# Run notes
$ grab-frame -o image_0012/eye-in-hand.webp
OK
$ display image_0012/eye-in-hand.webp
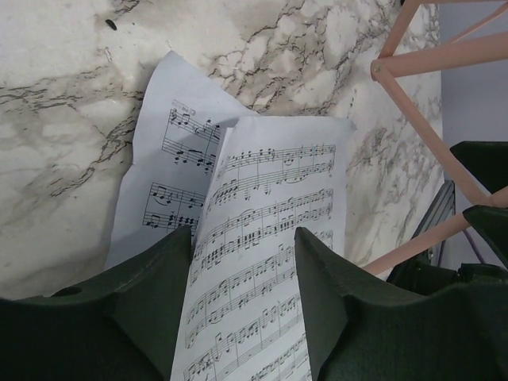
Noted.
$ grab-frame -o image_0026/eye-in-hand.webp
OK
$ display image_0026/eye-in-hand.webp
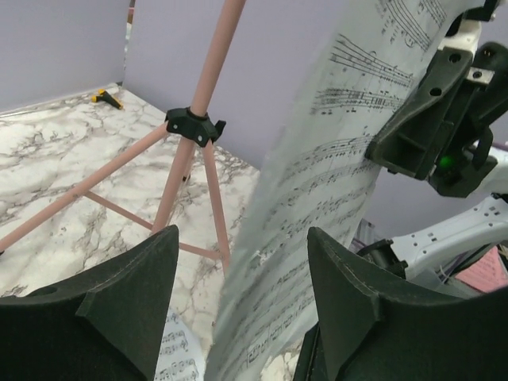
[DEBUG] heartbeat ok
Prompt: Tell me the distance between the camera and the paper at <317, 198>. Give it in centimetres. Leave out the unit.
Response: 16.7

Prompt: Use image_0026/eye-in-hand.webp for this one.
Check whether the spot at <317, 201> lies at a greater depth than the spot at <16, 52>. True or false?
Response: false

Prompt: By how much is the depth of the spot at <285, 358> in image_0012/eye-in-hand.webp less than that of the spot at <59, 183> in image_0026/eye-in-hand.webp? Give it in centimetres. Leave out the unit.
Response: 27.4

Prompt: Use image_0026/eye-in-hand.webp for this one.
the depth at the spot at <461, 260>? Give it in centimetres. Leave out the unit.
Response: 78.2

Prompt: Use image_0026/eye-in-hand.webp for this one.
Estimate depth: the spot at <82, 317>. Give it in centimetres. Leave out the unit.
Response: 6.7

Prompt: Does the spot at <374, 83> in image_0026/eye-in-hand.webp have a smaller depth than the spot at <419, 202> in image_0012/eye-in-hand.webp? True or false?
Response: true

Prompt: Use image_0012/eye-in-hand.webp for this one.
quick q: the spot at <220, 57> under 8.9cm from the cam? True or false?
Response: false

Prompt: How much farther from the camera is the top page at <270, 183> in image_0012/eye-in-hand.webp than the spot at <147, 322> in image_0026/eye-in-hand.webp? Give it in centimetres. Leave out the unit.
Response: 11.7

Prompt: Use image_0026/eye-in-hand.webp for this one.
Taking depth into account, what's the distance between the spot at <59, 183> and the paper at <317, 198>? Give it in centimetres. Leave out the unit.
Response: 53.2

